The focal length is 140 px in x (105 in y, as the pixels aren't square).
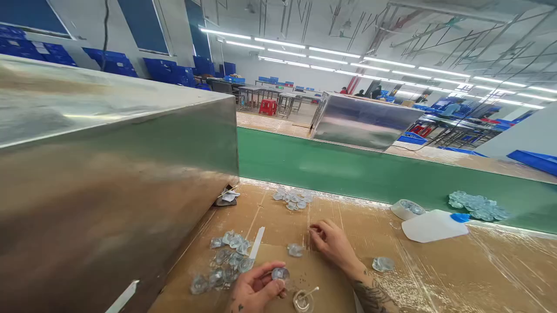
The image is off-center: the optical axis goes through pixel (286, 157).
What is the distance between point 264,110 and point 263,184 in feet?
12.087

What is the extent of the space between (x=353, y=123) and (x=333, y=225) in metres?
0.944

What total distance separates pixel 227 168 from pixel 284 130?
2.648ft

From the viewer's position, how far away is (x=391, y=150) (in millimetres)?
1119

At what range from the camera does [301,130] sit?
3.815ft

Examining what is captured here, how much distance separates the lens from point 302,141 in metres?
1.074

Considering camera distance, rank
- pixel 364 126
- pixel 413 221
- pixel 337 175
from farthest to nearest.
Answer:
pixel 337 175 > pixel 364 126 > pixel 413 221

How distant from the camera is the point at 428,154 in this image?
4.115ft

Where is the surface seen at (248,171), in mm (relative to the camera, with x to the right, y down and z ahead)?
(-322, 161, 1156)

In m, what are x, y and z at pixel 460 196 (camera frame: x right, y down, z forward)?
(0.885, 0.263, 0.689)

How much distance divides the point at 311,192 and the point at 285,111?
3.928 m

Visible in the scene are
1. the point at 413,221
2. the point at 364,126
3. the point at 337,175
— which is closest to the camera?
the point at 413,221

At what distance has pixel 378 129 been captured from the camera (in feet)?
3.252

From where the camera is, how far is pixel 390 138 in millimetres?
1052

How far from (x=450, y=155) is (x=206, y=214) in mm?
2109

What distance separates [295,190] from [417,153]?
134.0 cm

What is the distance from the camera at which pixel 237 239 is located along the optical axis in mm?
340

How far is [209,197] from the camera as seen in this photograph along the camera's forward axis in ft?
1.099

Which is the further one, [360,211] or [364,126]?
[364,126]

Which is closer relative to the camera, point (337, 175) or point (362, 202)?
point (362, 202)

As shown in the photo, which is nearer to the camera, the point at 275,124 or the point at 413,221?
the point at 413,221

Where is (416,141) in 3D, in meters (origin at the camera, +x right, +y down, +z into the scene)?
(2.170, -0.356, 2.264)

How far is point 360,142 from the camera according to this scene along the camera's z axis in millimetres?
1074
